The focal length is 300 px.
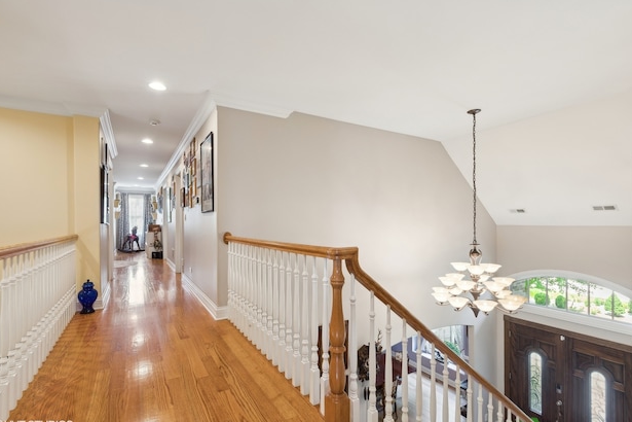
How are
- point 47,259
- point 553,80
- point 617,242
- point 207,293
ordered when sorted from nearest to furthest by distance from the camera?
point 47,259 → point 553,80 → point 207,293 → point 617,242

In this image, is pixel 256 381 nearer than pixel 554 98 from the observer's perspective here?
Yes

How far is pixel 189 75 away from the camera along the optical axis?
2877 millimetres

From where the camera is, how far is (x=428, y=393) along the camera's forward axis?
223 inches

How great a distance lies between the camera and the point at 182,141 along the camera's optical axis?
16.8ft

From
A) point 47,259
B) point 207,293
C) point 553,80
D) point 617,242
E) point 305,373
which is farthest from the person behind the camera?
point 617,242

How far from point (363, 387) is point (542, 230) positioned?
4253 millimetres

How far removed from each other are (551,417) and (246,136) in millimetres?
7108

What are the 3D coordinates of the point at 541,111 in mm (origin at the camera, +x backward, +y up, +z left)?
(-3848, 1252, -2844)

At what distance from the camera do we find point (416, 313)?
16.5 feet

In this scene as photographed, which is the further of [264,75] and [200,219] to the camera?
[200,219]

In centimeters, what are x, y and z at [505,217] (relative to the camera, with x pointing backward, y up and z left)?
(-596, -13, -371)

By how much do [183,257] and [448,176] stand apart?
5.28 m

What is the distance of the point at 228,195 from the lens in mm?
3438

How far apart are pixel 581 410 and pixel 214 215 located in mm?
6753

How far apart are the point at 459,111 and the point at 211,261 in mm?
3610

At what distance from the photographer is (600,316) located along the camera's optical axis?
4.98m

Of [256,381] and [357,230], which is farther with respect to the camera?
[357,230]

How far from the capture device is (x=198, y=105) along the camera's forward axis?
3610mm

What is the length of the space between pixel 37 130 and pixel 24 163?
1.33 feet

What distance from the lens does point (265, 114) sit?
3.70 metres

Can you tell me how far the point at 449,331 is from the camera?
23.6ft

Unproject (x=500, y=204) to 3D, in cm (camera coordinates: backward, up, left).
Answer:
(-573, 12, -348)
